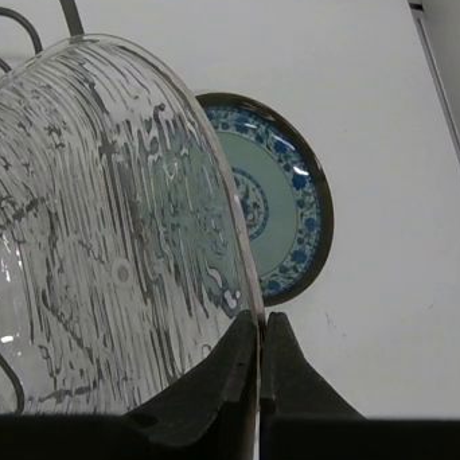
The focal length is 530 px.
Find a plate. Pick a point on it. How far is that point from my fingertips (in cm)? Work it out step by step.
Where the fingertips would meet: pixel (262, 325), depth ≈ 14.9 cm
Plate: pixel (281, 186), depth ≈ 39.6 cm
Forward = object depth − fingertip depth = 39.6 − 14.9 = 24.7 cm
Right of the fingertips ≈ 0.5 cm
Down from the fingertips ≈ -7.2 cm
Total distance = √(forward² + right² + down²) = √(24.7² + 0.5² + (-7.2)²) = 25.7 cm
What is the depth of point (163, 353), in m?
0.169
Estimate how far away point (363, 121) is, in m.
0.475
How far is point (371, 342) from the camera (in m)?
0.421
